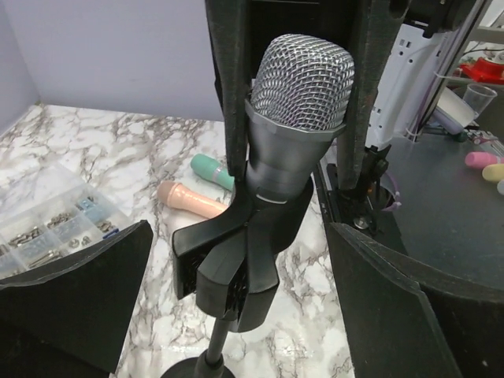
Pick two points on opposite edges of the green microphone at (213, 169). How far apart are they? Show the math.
True size ≈ 4.4 cm
Edge pixels: (209, 180), (218, 161)
Apparent size = √((218 − 209)² + (180 − 161)²) = 21 px
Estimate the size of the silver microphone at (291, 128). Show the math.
True size ≈ 8.0 cm
Edge pixels: (278, 202), (309, 36)
Apparent size = √((309 − 278)² + (202 − 36)²) = 169 px
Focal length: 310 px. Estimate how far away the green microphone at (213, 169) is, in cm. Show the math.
Distance from the camera = focal length × true size / apparent size = 310 × 4.4 / 21 = 65.0 cm
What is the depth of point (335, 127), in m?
0.140
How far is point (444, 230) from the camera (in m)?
0.621
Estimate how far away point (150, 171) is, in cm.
65.6
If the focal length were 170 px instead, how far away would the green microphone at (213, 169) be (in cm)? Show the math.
Distance from the camera = focal length × true size / apparent size = 170 × 4.4 / 21 = 35.6 cm
